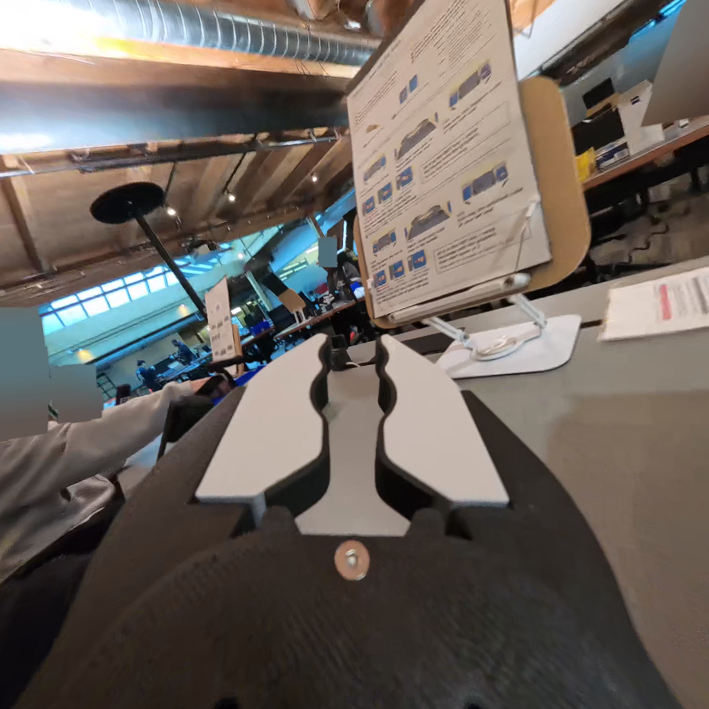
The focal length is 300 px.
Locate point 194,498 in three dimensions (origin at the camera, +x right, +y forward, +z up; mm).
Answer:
(-34, 64, -31)

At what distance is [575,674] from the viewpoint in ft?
0.130

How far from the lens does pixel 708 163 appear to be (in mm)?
1138

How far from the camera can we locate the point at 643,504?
214 mm

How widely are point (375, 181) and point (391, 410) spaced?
0.532 m

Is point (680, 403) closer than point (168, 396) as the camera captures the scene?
Yes

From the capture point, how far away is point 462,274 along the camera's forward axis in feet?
1.326

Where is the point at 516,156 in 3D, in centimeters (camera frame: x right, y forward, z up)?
(18.7, 34.3, 22.9)

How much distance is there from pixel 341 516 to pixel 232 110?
10.908 ft

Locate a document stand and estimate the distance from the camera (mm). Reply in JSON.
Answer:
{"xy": [563, 177], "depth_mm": 317}

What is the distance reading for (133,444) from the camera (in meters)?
0.759

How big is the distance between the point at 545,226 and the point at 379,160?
0.308 metres

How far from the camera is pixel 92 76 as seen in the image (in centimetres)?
193.9

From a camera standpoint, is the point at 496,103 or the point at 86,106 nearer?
the point at 496,103

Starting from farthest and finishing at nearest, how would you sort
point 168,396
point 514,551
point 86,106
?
point 86,106 > point 168,396 > point 514,551

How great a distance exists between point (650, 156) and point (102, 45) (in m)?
3.021

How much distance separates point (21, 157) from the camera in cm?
276.1

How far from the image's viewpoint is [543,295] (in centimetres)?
222.4

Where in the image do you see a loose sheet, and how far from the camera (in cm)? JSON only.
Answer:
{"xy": [660, 307], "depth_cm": 40.1}
